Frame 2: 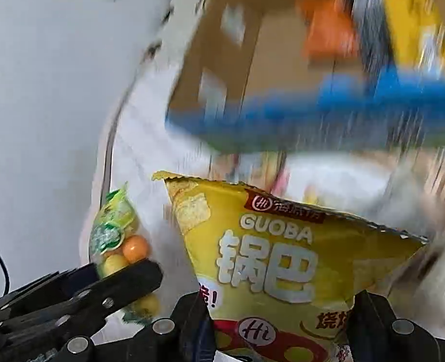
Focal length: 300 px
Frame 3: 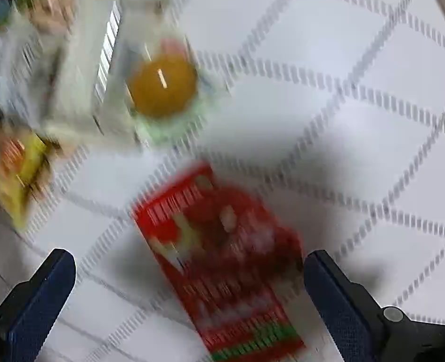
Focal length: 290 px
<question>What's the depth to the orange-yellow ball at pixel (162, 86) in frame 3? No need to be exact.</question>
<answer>0.15 meters</answer>
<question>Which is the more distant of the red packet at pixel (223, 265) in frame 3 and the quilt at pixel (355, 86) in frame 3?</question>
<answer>the red packet</answer>
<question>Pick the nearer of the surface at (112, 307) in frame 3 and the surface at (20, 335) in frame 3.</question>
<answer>the surface at (20, 335) in frame 3</answer>
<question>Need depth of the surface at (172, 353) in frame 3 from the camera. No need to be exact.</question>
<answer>0.18 meters</answer>
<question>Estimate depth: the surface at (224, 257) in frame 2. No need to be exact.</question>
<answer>0.09 meters</answer>
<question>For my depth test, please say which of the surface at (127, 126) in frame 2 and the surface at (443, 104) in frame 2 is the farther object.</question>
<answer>the surface at (127, 126) in frame 2</answer>
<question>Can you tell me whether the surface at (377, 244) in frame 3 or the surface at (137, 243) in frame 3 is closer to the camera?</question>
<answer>the surface at (377, 244) in frame 3</answer>
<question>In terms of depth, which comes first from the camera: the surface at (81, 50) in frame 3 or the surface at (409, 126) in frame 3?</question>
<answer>the surface at (409, 126) in frame 3</answer>
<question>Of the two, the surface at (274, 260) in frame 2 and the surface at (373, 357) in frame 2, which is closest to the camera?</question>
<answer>the surface at (373, 357) in frame 2</answer>
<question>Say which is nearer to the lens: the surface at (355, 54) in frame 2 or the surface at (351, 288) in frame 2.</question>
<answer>the surface at (351, 288) in frame 2</answer>
